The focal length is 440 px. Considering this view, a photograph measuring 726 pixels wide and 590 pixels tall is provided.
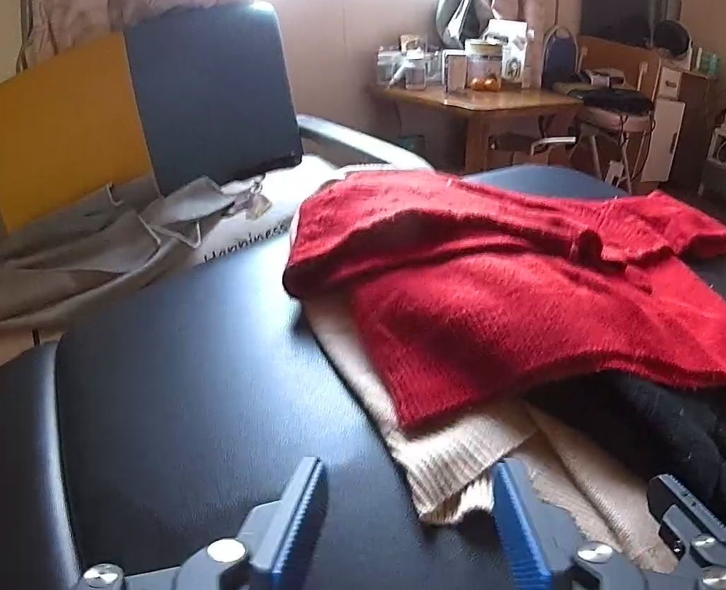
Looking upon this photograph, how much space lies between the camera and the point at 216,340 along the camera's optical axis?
1.325 feet

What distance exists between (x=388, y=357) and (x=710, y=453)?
241 millimetres

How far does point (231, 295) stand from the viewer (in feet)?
1.512

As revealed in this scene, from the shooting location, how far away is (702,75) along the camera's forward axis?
166.6 centimetres

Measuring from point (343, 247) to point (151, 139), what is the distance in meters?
0.732

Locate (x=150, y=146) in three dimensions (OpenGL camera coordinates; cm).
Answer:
(-47.8, 34.2, -86.4)

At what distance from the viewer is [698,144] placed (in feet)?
6.185

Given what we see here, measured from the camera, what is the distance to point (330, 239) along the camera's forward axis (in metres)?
0.400

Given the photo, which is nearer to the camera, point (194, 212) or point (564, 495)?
point (564, 495)

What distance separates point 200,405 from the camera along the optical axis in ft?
1.113

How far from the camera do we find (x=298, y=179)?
2.927 ft

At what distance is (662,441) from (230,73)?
3.487ft

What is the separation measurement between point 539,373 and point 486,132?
3.388ft

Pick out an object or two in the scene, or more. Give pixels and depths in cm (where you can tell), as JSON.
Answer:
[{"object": "grey garment", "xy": [63, 259], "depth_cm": 70.7}, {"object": "black padded table", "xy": [191, 387], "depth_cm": 35.8}, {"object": "black knit", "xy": [681, 423]}, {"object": "cluttered wooden desk", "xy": [476, 104], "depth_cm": 109.7}, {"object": "red knitted sweater", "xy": [532, 288], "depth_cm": 30.4}, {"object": "beige knit", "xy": [455, 465], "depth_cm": 25.2}]

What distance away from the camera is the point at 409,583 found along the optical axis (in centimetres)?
21.2

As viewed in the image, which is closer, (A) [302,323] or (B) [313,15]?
(A) [302,323]

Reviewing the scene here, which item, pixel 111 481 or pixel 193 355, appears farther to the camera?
pixel 193 355

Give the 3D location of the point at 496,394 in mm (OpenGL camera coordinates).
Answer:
(90, -67, -283)
